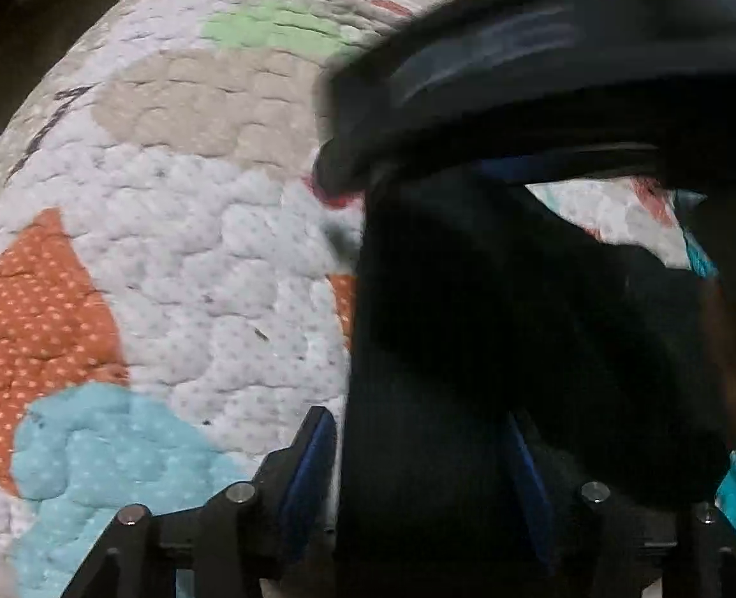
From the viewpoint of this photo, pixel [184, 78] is 6.2 inches away.
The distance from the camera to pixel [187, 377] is 4.4 inches.
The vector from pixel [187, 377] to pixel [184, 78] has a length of 5.7 inches.
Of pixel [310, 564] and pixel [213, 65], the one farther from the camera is pixel [213, 65].
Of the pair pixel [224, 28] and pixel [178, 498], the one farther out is pixel [224, 28].
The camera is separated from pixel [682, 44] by 1.3 inches.
